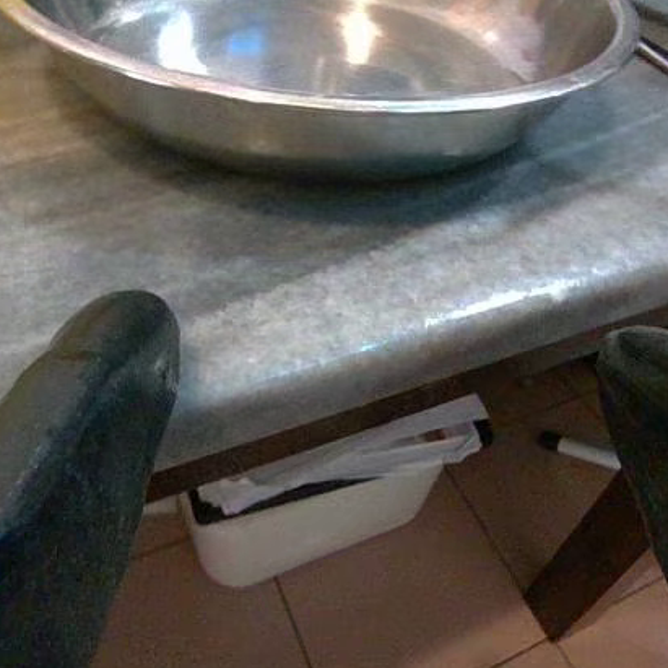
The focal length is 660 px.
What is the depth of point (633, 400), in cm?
9.0
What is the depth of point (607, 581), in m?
0.667
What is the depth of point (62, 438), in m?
0.064
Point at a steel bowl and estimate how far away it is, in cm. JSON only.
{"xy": [303, 39], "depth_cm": 20.0}
